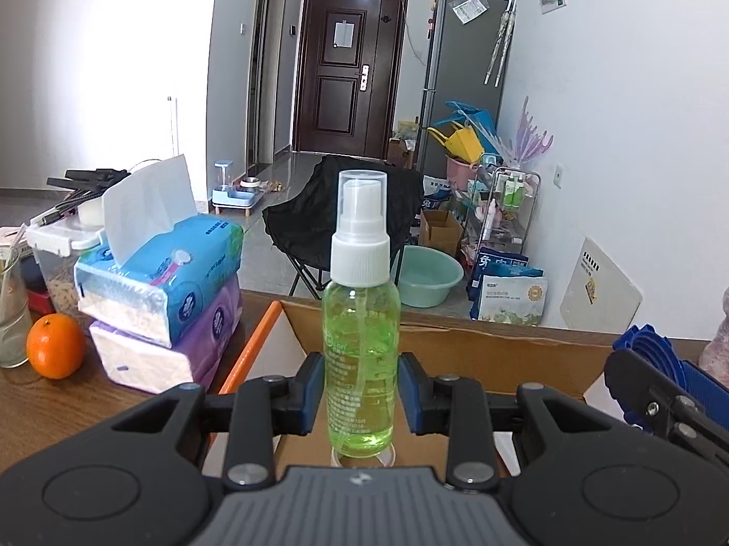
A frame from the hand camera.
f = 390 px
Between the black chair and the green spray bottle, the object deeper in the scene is the black chair.
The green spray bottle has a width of 3 cm.
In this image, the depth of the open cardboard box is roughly 32 cm.
